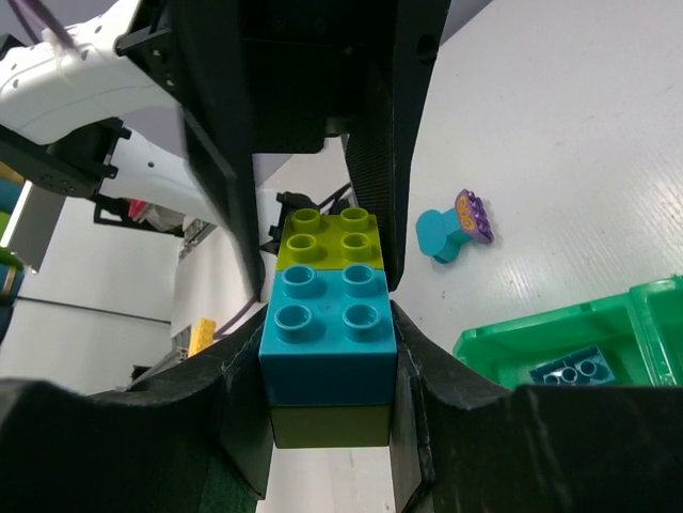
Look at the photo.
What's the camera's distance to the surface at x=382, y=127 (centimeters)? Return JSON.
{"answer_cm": 14.7}

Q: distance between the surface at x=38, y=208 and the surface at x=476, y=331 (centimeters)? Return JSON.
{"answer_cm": 89.9}

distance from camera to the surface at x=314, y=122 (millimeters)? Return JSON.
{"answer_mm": 179}

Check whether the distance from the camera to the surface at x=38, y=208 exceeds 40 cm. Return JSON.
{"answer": true}

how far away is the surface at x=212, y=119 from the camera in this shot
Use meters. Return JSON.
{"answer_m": 0.125}

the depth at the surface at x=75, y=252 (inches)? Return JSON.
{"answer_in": 92.3}

